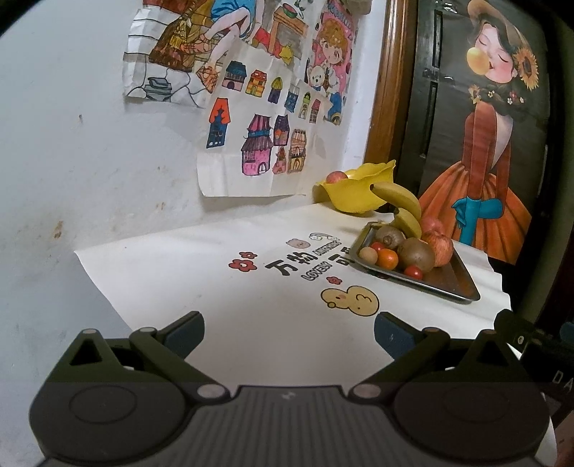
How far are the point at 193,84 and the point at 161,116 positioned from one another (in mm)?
67

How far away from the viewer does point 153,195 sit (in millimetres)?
319

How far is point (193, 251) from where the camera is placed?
31.2 cm

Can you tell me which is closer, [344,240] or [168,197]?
[168,197]

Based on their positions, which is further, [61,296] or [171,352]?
[61,296]

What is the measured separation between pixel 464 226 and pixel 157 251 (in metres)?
1.120

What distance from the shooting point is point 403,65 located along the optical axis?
670mm

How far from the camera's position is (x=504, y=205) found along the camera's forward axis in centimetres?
86.2

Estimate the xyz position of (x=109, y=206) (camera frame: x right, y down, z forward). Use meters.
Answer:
(-0.214, -0.051, 0.266)

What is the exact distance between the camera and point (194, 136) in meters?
0.340

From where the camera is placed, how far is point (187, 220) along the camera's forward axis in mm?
381

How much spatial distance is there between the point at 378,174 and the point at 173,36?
0.512m

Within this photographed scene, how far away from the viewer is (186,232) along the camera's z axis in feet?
1.192

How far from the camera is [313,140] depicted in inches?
24.86

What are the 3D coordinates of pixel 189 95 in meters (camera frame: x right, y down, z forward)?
(-0.134, -0.209, 0.303)

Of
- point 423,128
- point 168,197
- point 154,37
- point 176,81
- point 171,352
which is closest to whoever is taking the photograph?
point 171,352

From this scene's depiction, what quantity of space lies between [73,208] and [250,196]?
328mm

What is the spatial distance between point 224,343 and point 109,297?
0.113m

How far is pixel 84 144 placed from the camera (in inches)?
8.28

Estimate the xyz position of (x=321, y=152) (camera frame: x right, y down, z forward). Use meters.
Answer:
(0.093, -0.261, 0.690)

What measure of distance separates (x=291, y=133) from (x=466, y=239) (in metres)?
0.899

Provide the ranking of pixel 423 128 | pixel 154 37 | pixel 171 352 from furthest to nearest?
pixel 423 128 → pixel 154 37 → pixel 171 352

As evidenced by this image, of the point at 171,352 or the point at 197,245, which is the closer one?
the point at 171,352
